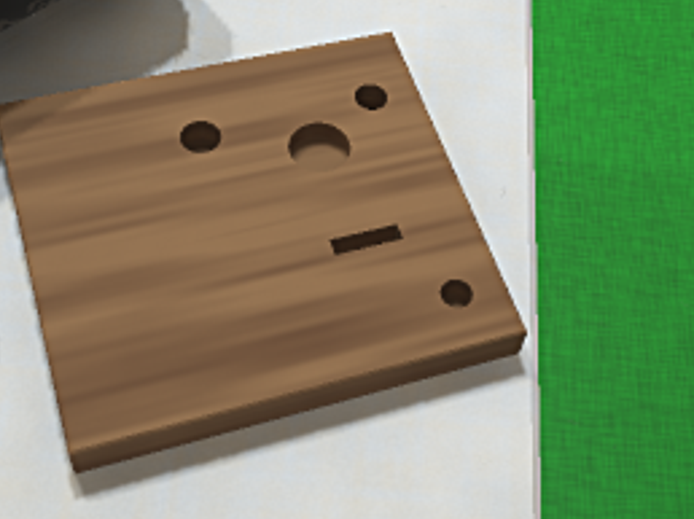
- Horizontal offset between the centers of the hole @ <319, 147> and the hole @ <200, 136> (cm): 2.6
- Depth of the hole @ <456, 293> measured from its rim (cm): 0.6
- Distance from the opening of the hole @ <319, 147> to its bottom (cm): 0.5
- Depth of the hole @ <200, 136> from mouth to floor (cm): 0.7
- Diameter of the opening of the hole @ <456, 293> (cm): 0.7
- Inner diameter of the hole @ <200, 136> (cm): 0.9
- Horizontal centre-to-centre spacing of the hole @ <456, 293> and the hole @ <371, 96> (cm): 5.5
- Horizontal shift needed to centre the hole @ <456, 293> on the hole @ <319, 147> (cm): 4.7
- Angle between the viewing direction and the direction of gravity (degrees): 33
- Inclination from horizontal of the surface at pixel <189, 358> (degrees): 0
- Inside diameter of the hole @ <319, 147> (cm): 1.4
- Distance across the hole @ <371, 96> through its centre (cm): 0.8
